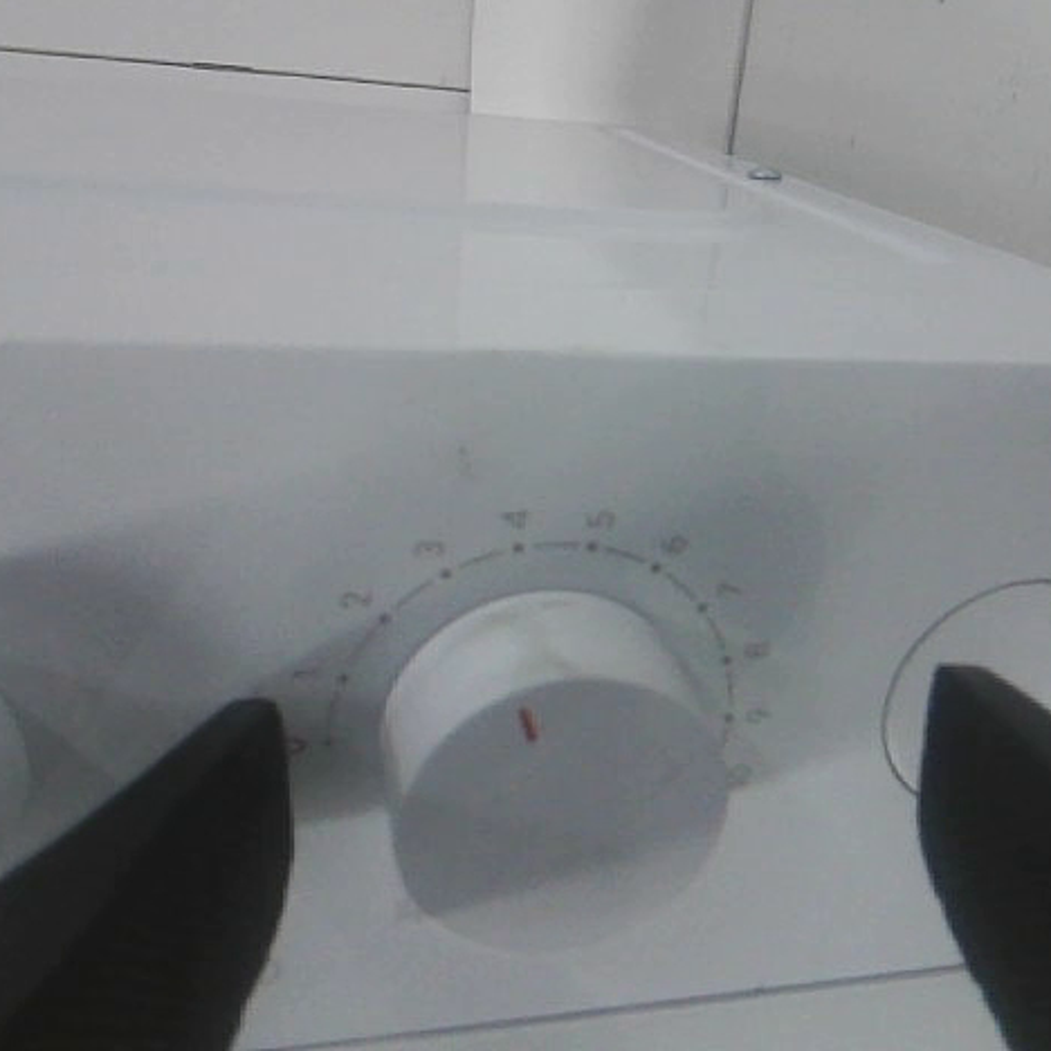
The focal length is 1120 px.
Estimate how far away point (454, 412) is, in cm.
11.7
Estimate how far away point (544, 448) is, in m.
0.120
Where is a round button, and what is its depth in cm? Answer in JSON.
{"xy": [549, 737], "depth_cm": 11.5}
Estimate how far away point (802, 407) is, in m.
0.126
